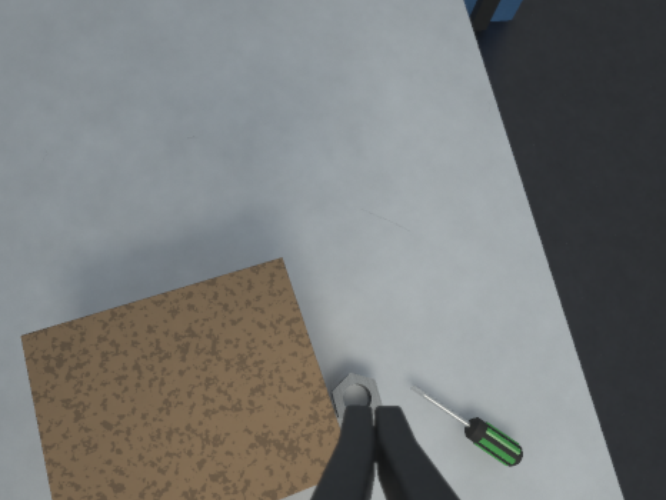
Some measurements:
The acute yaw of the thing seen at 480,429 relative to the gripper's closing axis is 33 deg.
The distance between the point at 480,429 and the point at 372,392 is 8.2 centimetres.
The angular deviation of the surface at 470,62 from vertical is 90 deg.
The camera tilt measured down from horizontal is 70 deg.
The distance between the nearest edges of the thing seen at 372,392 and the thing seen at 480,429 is 2.5 centimetres.
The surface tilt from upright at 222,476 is 90 deg.
